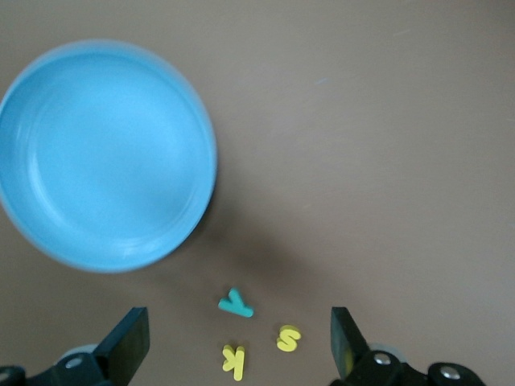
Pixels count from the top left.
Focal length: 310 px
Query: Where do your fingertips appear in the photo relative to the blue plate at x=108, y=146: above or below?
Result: below
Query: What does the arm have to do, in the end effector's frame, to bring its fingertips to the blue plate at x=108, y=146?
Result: 5.2 in left, 3.8 in up, 5.4 in forward
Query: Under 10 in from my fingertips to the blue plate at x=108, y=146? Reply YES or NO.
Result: YES
